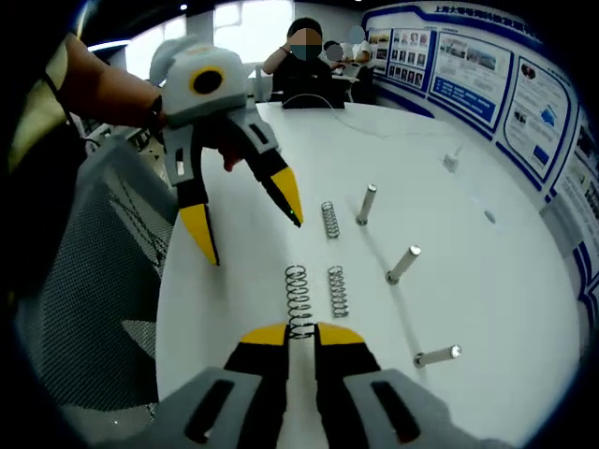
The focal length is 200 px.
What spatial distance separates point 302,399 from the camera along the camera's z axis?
12.5 centimetres

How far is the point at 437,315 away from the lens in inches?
6.80

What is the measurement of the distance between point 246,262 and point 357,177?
23.4cm

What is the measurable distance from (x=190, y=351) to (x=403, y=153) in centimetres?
53.9

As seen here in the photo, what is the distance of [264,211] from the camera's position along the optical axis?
26.4 centimetres

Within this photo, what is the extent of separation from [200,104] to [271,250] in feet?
0.562

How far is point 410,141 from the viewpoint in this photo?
47.0cm

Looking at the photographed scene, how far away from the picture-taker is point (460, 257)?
223mm

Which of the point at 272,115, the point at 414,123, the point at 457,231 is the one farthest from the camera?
the point at 414,123

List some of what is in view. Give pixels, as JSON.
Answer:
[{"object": "spring", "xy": [298, 299]}]

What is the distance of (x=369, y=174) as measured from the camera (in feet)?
1.096

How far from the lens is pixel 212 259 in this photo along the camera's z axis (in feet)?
0.442

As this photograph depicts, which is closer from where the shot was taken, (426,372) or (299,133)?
(426,372)

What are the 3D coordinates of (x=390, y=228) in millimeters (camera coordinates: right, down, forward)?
(121, -3, 253)

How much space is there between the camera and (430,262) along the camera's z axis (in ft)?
0.720

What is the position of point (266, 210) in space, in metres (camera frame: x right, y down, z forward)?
(-0.051, -0.029, 0.267)

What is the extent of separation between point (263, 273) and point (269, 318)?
1.99 inches

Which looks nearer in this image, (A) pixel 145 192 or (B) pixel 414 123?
(A) pixel 145 192
